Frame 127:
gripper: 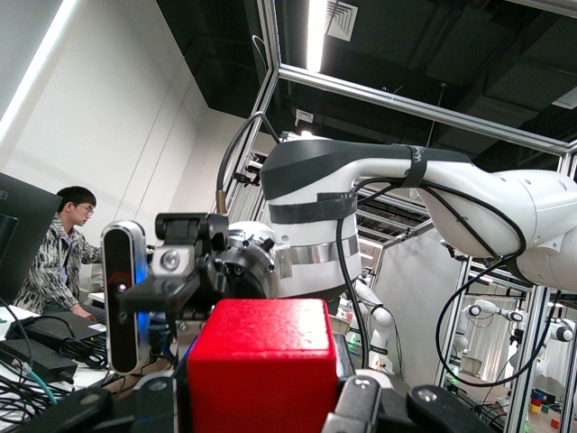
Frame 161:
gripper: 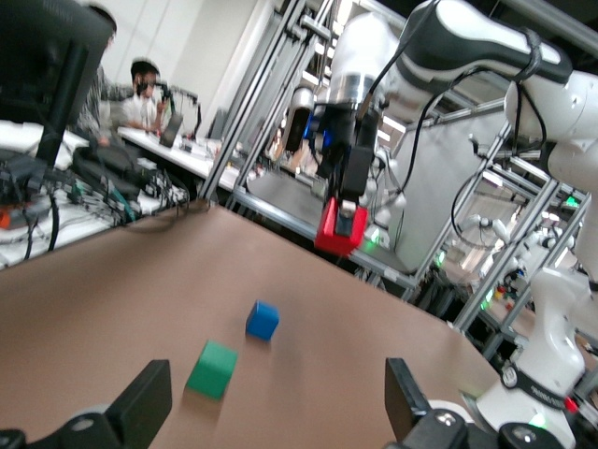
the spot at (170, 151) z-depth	207.8 cm.
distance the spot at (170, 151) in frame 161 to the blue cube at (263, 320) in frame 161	167.7 cm.
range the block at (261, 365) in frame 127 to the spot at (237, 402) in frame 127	1.5 cm.
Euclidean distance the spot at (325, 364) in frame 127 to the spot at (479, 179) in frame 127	39.7 cm.
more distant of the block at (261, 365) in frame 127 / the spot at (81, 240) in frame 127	The spot at (81, 240) in frame 127.
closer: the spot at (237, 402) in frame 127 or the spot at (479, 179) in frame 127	The spot at (237, 402) in frame 127.
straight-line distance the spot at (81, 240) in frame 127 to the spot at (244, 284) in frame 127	259.9 cm.
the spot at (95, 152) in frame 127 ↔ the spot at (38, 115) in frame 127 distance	65.9 cm.
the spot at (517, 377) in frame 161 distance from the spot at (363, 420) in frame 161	49.6 cm.
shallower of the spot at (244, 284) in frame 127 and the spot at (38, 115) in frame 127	The spot at (244, 284) in frame 127.
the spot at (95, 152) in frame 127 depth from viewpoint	310.6 cm.
